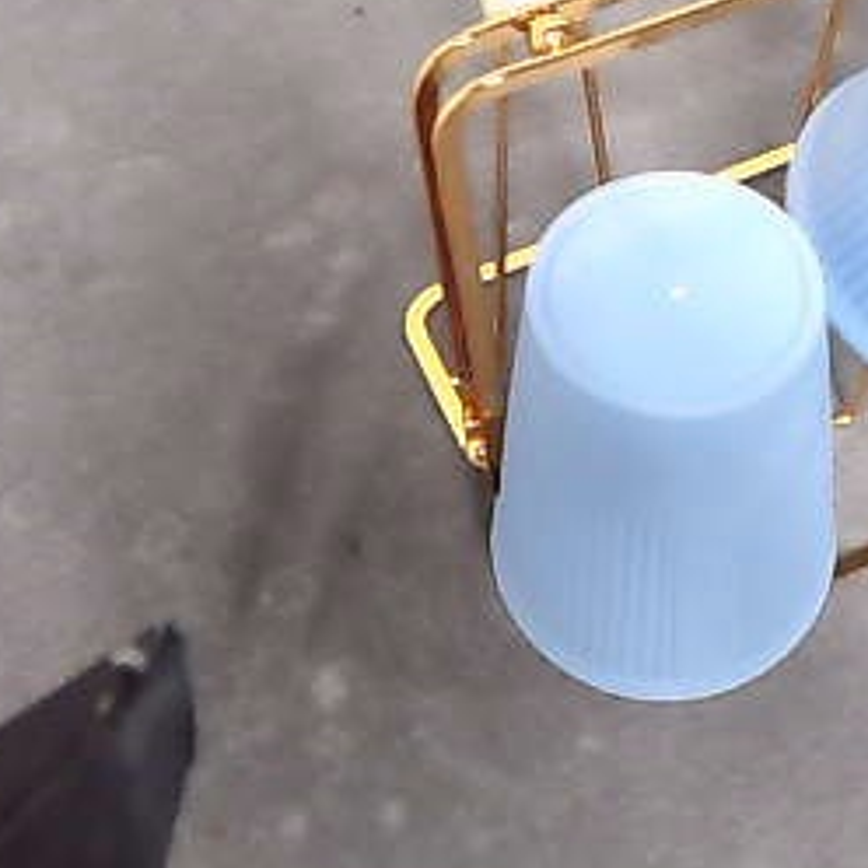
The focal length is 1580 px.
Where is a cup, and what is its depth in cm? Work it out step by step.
Location: (670, 456)
Edges: (505, 435), (831, 435)
Size in pixels = 831 - 505 = 326 px
Physical size ≈ 6.4 cm
Depth = focal length * physical size / size in pixels = 1580 * 6.4 / 326 = 31.0 cm
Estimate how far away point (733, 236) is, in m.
0.296
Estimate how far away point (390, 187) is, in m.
0.487
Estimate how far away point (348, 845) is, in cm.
38.9
